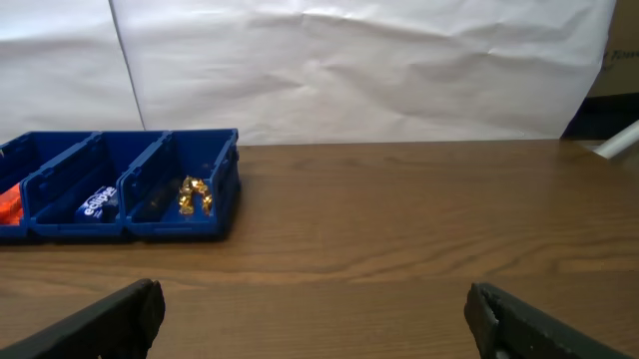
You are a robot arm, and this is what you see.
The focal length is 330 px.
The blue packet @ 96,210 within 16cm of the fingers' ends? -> no
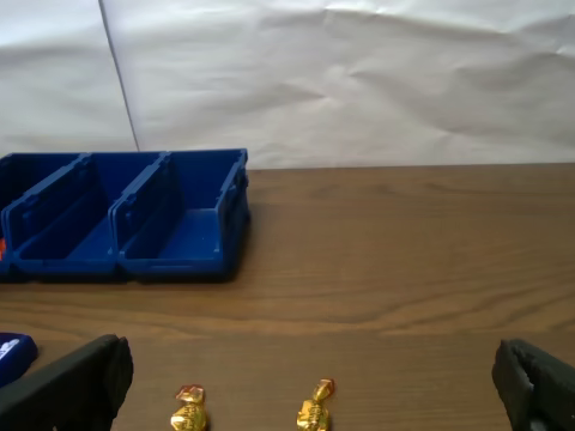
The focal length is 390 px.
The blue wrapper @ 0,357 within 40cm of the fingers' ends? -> yes
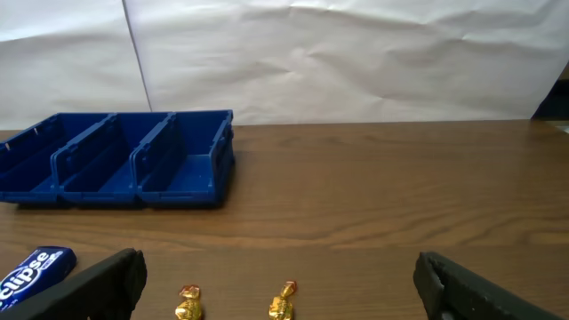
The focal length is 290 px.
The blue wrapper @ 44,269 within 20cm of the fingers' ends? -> no
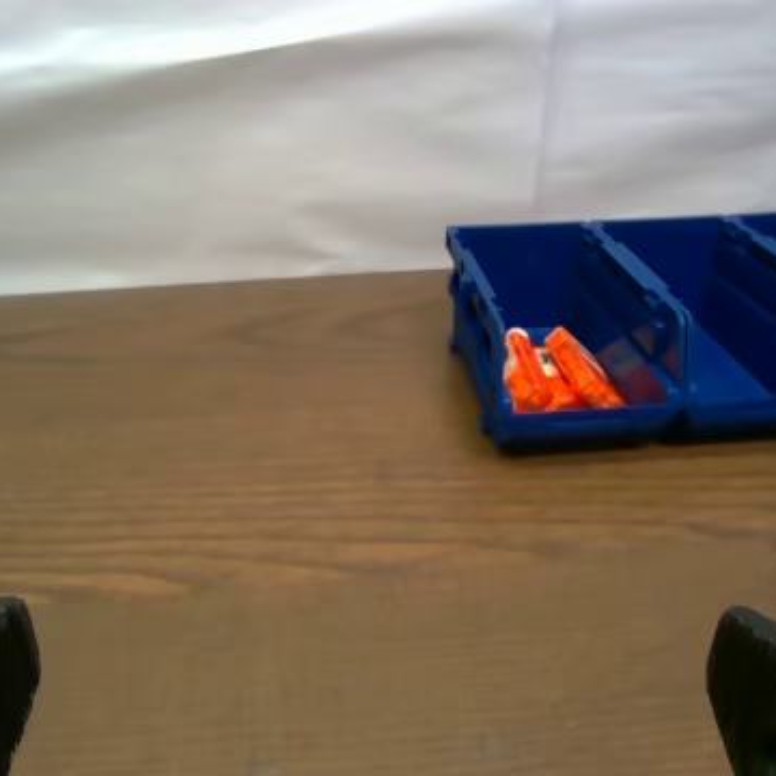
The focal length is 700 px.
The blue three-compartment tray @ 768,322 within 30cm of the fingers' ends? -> no
